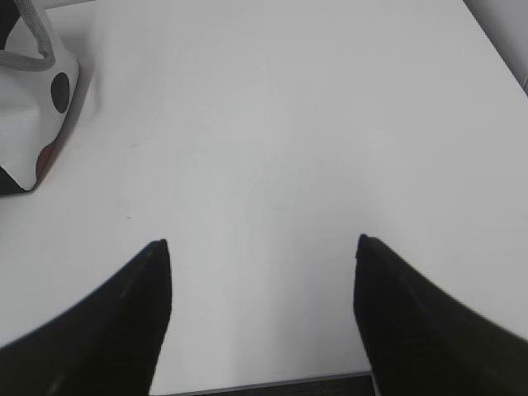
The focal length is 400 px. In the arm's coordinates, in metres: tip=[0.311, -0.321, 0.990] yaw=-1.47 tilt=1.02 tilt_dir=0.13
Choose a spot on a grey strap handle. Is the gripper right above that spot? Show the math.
Grey strap handle: pixel (11, 61)
Spot straight below the gripper: (271, 380)
Gap right in the picture ≈ -0.235 m
Gap up in the picture ≈ 0.265 m
Picture right, in the arm's axes = (cos(yaw), sin(yaw)) = (cos(-1.47), sin(-1.47)) = (0.101, -0.995)
Picture up, in the arm's axes = (-sin(yaw), cos(yaw)) = (0.995, 0.101)
Move = gap right × picture right + gap up × picture up = -0.235 × (0.101, -0.995) + 0.265 × (0.995, 0.101) = (0.240, 0.261) m
Goal = tip + move = (0.311, -0.321) + (0.240, 0.261) = (0.551, -0.060) m
Length of the move = √(0.240² + 0.261²) = 0.355 m
Lined up (within 0.02 m)? 0.355 ≥ 0.02, so no
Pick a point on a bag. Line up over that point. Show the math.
Bag: pixel (39, 72)
Spot straight below the gripper: (271, 380)
Gap right in the picture ≈ -0.236 m
Gap up in the picture ≈ 0.295 m
Picture right, in the arm's axes = (cos(yaw), sin(yaw)) = (cos(-1.47), sin(-1.47)) = (0.101, -0.995)
Picture up, in the arm's axes = (-sin(yaw), cos(yaw)) = (0.995, 0.101)
Move = gap right × picture right + gap up × picture up = -0.236 × (0.101, -0.995) + 0.295 × (0.995, 0.101) = (0.270, 0.265) m
Goal = tip + move = (0.311, -0.321) + (0.270, 0.265) = (0.581, -0.056) m
Length of the move = √(0.270² + 0.265²) = 0.378 m
Lined up already (within 0.02 m)? 0.378 ≥ 0.02, so no
